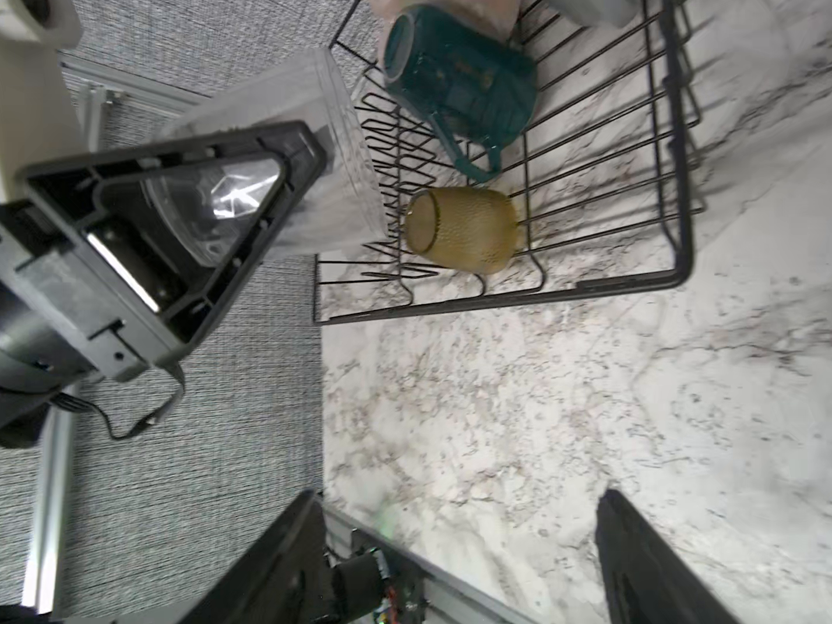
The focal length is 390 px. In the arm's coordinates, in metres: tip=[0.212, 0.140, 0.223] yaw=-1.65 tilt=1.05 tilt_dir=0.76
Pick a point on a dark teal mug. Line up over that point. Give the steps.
Dark teal mug: pixel (458, 78)
Spot straight below the gripper: (742, 421)
Gap right in the image ≈ -0.126 m
Gap up in the image ≈ 0.228 m
Image right, in the arm's axes = (cos(yaw), sin(yaw)) = (cos(-1.65), sin(-1.65)) = (-0.079, -0.997)
Image up, in the arm's axes = (-sin(yaw), cos(yaw)) = (0.997, -0.079)
Move = gap right × image right + gap up × image up = -0.126 × (-0.079, -0.997) + 0.228 × (0.997, -0.079) = (0.237, 0.108) m
Goal = tip + move = (0.212, 0.140) + (0.237, 0.108) = (0.449, 0.248) m
Distance to move = √(0.237² + 0.108²) = 0.260 m
Already lined up (within 0.02 m)? 0.260 ≥ 0.02, so no
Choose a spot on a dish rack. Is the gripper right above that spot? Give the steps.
Dish rack: pixel (602, 161)
Spot straight below the gripper: (742, 421)
Gap right in the image ≈ -0.071 m
Gap up in the image ≈ 0.174 m
Image right, in the arm's axes = (cos(yaw), sin(yaw)) = (cos(-1.65), sin(-1.65)) = (-0.079, -0.997)
Image up, in the arm's axes = (-sin(yaw), cos(yaw)) = (0.997, -0.079)
Move = gap right × image right + gap up × image up = -0.071 × (-0.079, -0.997) + 0.174 × (0.997, -0.079) = (0.179, 0.057) m
Goal = tip + move = (0.212, 0.140) + (0.179, 0.057) = (0.391, 0.197) m
Distance to move = √(0.179² + 0.057²) = 0.188 m
Lined up (within 0.02 m)? 0.188 ≥ 0.02, so no
